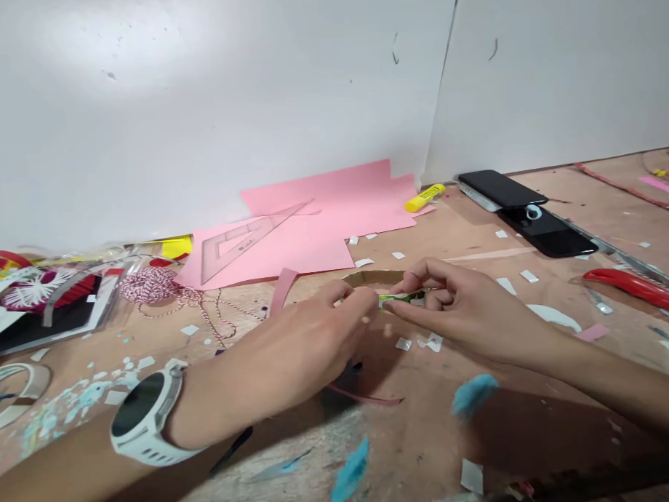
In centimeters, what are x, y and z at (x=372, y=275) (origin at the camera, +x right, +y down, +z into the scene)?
(5.2, 4.5, 31.9)

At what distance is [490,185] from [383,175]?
203 millimetres

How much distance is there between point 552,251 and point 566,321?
153 mm

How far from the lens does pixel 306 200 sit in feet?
1.503

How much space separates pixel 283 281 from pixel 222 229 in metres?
0.229

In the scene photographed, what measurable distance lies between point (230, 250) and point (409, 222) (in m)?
0.347

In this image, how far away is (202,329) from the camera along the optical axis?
1.016 ft

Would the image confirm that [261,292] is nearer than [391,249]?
Yes

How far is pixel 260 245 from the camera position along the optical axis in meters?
0.407

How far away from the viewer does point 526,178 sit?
0.528 meters

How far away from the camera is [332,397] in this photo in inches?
9.20

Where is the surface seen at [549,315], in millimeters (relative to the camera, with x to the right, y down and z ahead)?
(267, 107, 288)

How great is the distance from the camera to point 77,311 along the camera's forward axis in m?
0.360

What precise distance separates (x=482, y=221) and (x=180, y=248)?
591 millimetres

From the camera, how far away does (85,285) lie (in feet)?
1.227

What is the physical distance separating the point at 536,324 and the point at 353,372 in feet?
0.622

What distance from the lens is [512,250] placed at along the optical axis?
0.376 metres

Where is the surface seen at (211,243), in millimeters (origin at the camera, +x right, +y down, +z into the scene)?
(-242, -18, 435)

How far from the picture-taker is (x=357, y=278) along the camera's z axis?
1.026 feet
